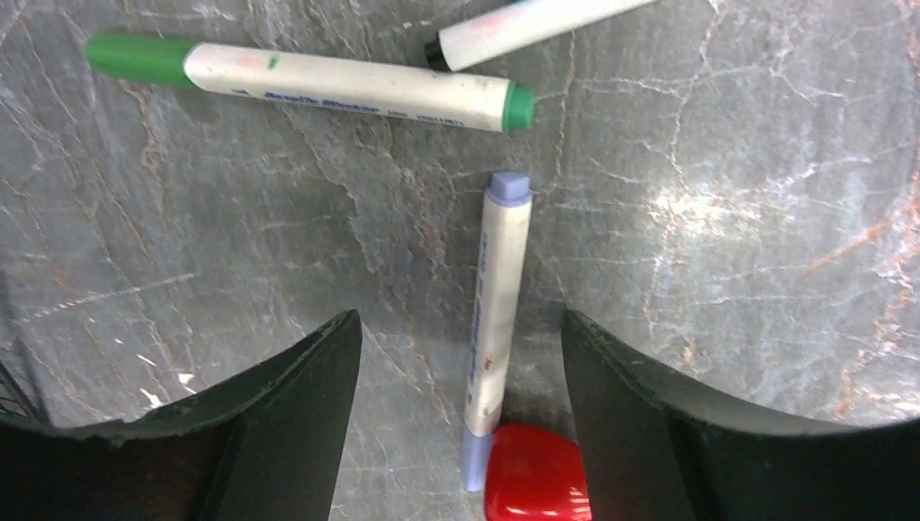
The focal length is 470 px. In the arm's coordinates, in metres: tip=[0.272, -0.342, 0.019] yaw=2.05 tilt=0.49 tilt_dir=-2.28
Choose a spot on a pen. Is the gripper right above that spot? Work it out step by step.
Pen: pixel (461, 100)
Where the gripper would land: (465, 309)
Gap right in the picture ≈ 0.002 m
Gap up in the picture ≈ 0.068 m
Picture right, in the arm's axes = (cos(yaw), sin(yaw)) = (cos(2.05), sin(2.05)) = (-0.461, 0.887)
Picture up, in the arm's axes = (-sin(yaw), cos(yaw)) = (-0.887, -0.461)
Move = gap right * picture right + gap up * picture up = 0.002 * (-0.461, 0.887) + 0.068 * (-0.887, -0.461) = (-0.061, -0.030) m
Target = tip + move = (0.272, -0.342) + (-0.061, -0.030) = (0.211, -0.372) m
Distance to move = sqrt((-0.061)^2 + (-0.030)^2) = 0.068 m
Lined up (within 0.02 m)? 0.068 >= 0.02, so no
